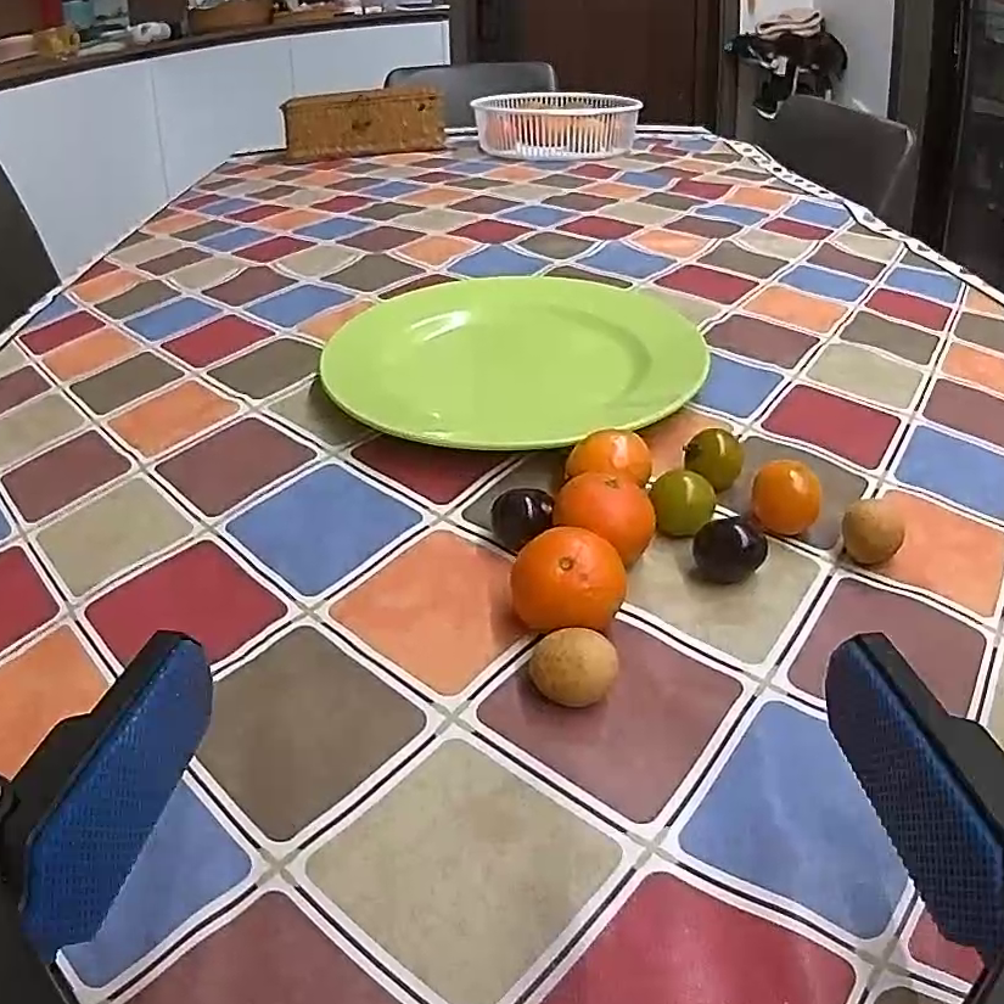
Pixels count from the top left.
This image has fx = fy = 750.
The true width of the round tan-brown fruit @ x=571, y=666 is 2.7 cm.
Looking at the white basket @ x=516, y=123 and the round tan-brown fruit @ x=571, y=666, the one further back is the white basket.
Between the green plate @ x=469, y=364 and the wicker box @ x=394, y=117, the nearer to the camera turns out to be the green plate.
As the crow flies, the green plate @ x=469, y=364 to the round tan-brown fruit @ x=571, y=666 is 24.9 cm.
